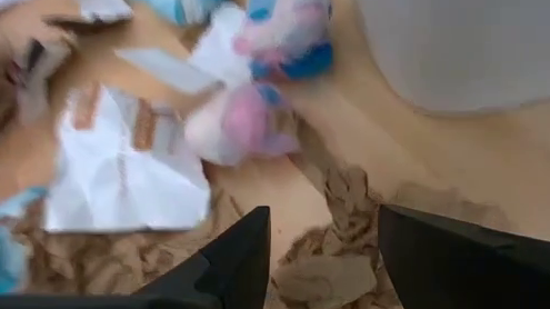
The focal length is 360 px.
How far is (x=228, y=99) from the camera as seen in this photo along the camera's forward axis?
169 millimetres

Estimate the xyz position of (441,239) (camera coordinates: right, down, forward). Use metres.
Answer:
(0.034, 0.018, 0.072)

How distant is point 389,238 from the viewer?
97 millimetres

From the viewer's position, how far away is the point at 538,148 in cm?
15.3

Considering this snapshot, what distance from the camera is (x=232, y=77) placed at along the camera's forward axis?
21.3 centimetres

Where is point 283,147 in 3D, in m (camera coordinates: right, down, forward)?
(0.004, -0.003, 0.168)

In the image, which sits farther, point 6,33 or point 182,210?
point 6,33

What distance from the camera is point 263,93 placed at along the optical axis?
166mm

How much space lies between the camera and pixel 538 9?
0.580 feet

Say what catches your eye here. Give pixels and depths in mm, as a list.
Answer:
- crumpled brown paper scrap (328,271): 148 mm

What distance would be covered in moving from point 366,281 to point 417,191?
0.047 m

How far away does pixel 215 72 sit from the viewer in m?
0.219

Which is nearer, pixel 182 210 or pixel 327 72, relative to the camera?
pixel 182 210

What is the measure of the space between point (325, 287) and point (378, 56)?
0.406 feet

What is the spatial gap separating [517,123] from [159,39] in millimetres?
218

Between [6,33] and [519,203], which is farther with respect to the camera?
[6,33]

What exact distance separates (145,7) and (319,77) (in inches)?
5.95

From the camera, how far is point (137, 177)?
0.592ft
